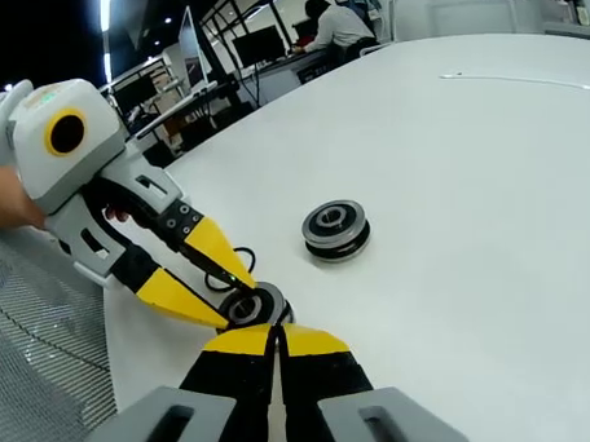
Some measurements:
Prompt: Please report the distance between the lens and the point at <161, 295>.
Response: 12.3 centimeters from the camera.

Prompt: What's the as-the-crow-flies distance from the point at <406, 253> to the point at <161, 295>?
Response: Straight line: 13.6 centimeters.

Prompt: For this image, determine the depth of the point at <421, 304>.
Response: The camera is 12.1 centimeters from the point at <421, 304>.

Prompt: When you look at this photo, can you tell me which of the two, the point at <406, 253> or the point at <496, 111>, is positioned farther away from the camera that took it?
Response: The point at <496, 111> is deeper.

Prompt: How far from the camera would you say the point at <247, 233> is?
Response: Close to 23.2 centimeters.

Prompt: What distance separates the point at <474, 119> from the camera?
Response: About 23.2 centimeters from the camera.

